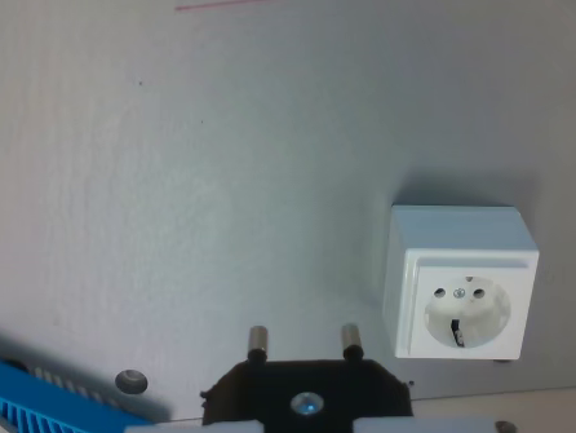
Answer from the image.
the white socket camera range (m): 0.376
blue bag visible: no
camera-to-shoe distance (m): not in view
